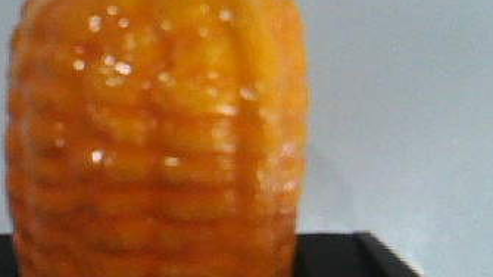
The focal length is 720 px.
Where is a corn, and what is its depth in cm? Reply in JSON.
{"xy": [161, 100], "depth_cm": 8.4}
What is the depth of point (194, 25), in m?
0.086
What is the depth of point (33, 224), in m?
0.093
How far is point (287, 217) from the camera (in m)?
0.095
